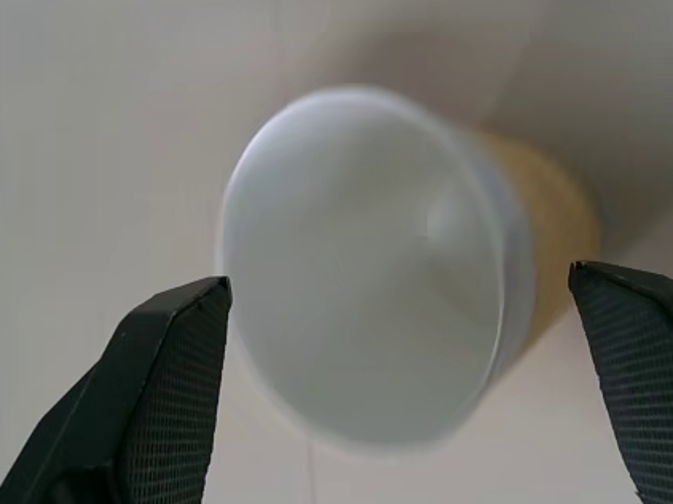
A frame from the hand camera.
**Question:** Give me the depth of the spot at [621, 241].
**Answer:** About 18.3cm from the camera.

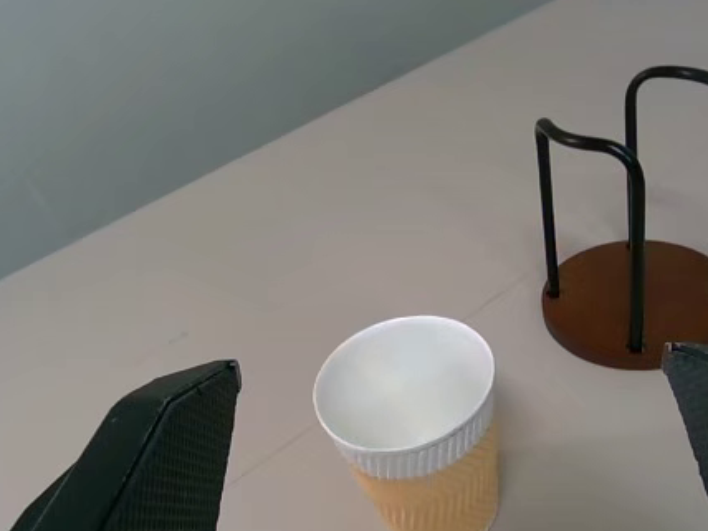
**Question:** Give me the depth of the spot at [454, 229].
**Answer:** About 46.7cm from the camera.

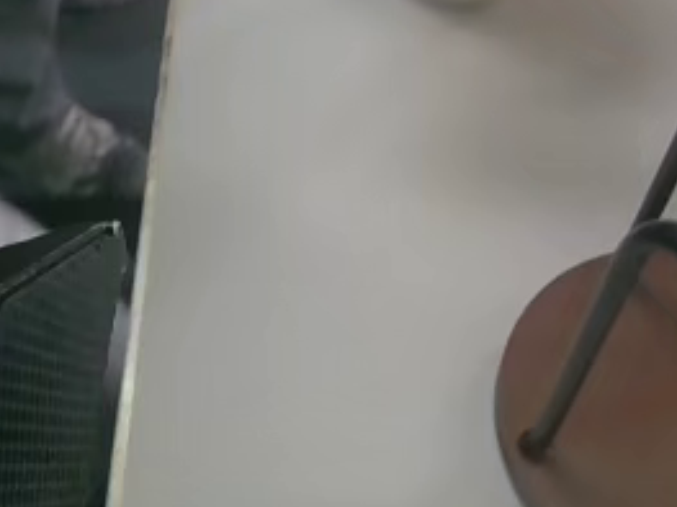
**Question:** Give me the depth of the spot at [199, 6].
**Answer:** About 37.4cm from the camera.

